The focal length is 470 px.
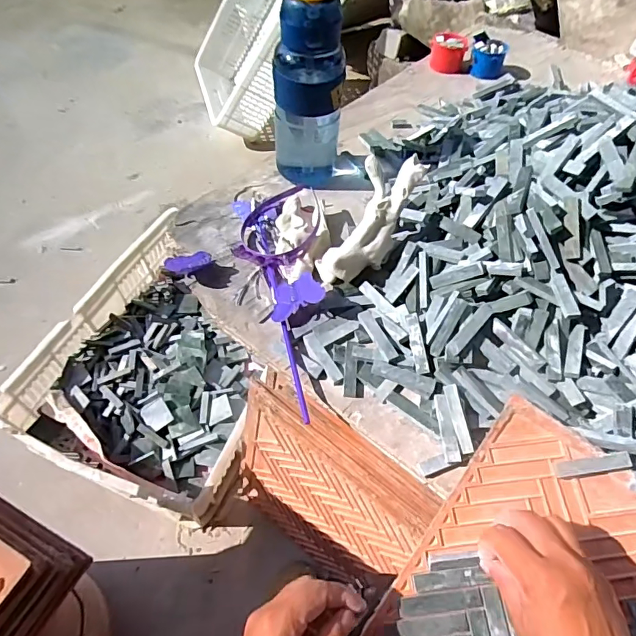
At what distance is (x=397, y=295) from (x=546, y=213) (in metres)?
0.168

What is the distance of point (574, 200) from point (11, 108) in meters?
1.453

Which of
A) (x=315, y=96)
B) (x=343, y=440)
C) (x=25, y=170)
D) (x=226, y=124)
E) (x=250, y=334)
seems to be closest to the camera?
(x=250, y=334)

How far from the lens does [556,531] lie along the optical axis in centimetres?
33.1

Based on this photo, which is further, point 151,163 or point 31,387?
point 151,163

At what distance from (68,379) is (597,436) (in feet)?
2.647

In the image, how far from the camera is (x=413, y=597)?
1.207 feet

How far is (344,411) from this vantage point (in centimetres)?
46.3

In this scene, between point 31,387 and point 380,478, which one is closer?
point 380,478

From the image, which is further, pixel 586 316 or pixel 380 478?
pixel 380 478

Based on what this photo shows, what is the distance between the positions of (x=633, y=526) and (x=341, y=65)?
1.781 ft

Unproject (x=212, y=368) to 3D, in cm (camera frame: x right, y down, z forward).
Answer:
(-21.4, 10.3, 94.2)

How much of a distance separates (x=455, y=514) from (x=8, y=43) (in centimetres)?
189.2

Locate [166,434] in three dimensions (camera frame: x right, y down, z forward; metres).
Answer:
(-0.271, 0.208, 0.837)

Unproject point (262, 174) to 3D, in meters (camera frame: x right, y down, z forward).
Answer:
(-0.078, -0.202, 0.657)

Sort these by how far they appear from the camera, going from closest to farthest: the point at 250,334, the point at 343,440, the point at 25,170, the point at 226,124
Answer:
the point at 250,334, the point at 343,440, the point at 25,170, the point at 226,124

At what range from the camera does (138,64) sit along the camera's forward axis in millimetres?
1534

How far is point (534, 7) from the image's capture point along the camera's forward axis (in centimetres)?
105.8

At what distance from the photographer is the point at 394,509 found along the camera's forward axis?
0.578m

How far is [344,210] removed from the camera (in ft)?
2.040

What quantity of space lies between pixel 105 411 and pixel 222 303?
44.6cm

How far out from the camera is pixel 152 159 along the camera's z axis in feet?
4.263

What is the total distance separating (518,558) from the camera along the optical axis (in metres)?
0.316
